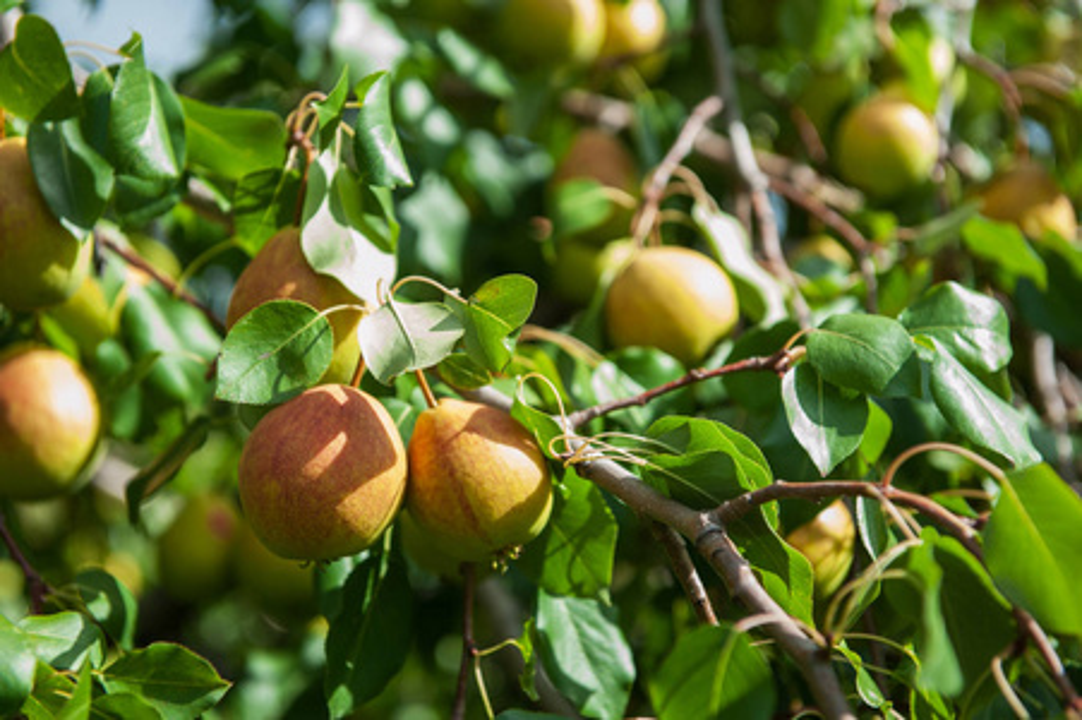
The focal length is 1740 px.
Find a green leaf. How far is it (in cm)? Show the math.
Pixel: (368, 634)
Edge pixels: (341, 716), (392, 555)
Span in the image = √((392 - 341)² + (716 - 555)²) = 169 px
Physical span ≈ 7.3 cm
Distance from the camera = focal length × physical span / span in the image = 1740 × 7.3 / 169 = 75.2 cm
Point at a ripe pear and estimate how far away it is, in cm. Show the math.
Pixel: (322, 474)
Edge pixels: (274, 550), (370, 397)
Span in the image = √((370 - 274)² + (550 - 397)²) = 181 px
Physical span ≈ 6.6 cm
Distance from the camera = focal length × physical span / span in the image = 1740 × 6.6 / 181 = 63.4 cm
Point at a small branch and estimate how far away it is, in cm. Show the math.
Pixel: (687, 380)
Edge pixels: (569, 418), (800, 351)
Span in the image = √((800 - 569)² + (418 - 351)²) = 241 px
Physical span ≈ 9.7 cm
Distance from the camera = focal length × physical span / span in the image = 1740 × 9.7 / 241 = 70.0 cm
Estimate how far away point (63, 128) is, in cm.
73.4
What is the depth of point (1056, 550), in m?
0.564
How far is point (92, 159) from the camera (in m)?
0.734
